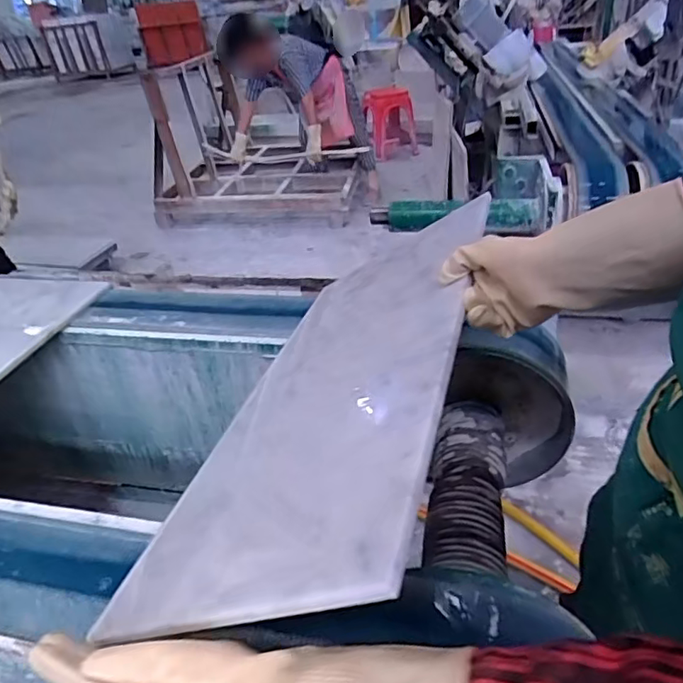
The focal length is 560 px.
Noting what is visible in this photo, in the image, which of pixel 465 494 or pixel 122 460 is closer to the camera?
pixel 465 494

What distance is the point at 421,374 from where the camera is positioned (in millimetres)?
441

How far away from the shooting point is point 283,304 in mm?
880

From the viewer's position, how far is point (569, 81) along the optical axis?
2.23m

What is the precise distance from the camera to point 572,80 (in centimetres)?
223.2

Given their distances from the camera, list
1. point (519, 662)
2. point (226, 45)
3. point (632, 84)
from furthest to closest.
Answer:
point (226, 45), point (632, 84), point (519, 662)

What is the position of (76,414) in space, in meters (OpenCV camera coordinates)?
(-0.467, 0.128, 0.989)

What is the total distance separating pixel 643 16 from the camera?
82.65 inches

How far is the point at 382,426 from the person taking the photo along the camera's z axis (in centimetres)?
40.9

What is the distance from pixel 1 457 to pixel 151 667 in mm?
965

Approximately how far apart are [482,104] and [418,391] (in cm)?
261.0

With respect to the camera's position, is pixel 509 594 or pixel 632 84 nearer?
pixel 509 594

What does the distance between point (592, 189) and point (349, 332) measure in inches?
38.78

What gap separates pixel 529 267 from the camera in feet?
1.63

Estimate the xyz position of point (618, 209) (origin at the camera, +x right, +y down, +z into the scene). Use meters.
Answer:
(0.228, -0.109, 0.461)

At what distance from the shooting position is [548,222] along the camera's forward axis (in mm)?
1353

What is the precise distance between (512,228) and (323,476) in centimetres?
118.3

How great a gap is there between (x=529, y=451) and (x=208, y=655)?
643 mm

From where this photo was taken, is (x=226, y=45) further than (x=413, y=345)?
Yes

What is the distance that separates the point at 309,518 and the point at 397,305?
289 mm

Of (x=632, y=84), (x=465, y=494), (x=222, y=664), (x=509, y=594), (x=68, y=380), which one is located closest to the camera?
(x=222, y=664)

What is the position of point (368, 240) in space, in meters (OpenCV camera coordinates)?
(0.138, -0.510, 2.828)

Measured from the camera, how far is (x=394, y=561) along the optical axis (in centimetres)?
29.5
